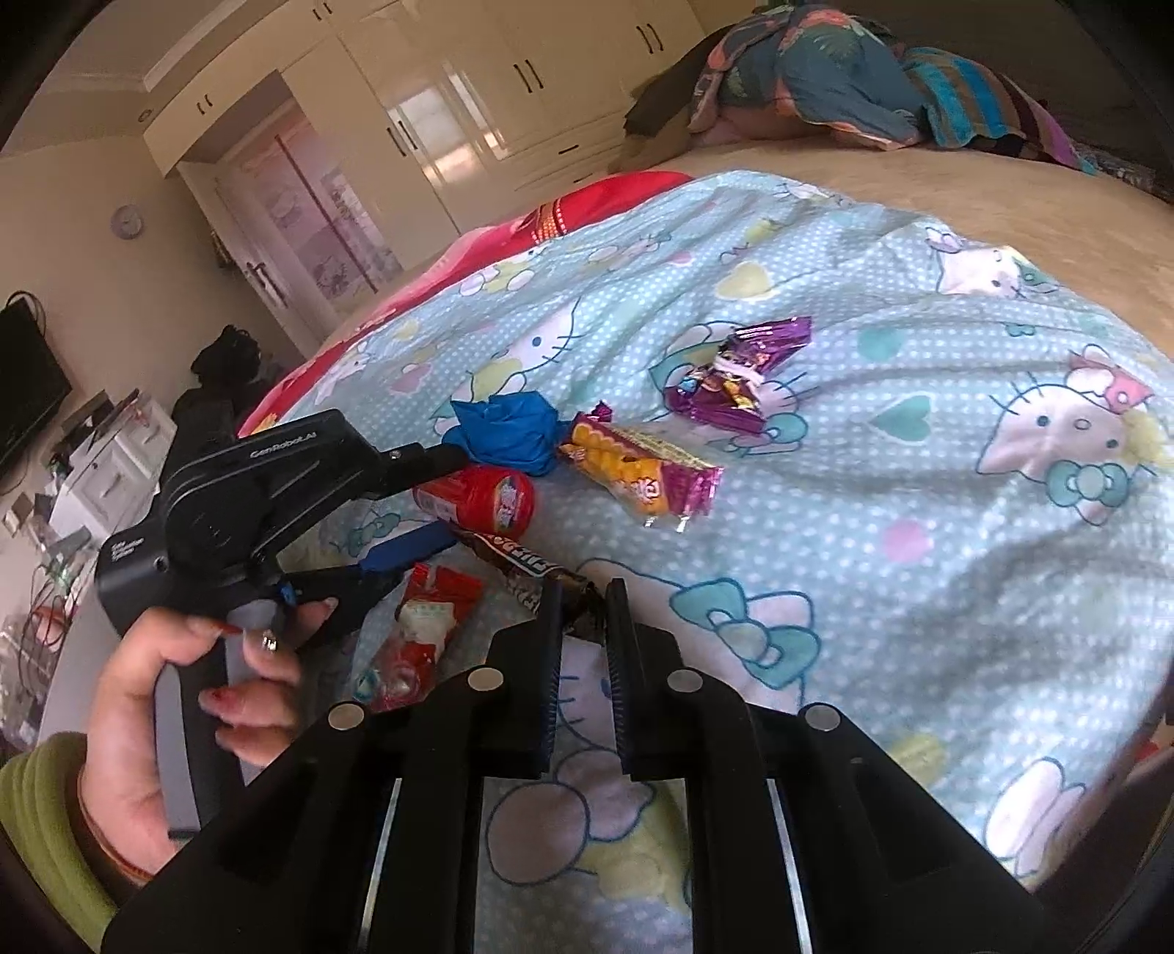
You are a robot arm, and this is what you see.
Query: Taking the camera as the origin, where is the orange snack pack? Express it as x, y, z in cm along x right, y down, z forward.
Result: (1.7, -0.4, 15.4)
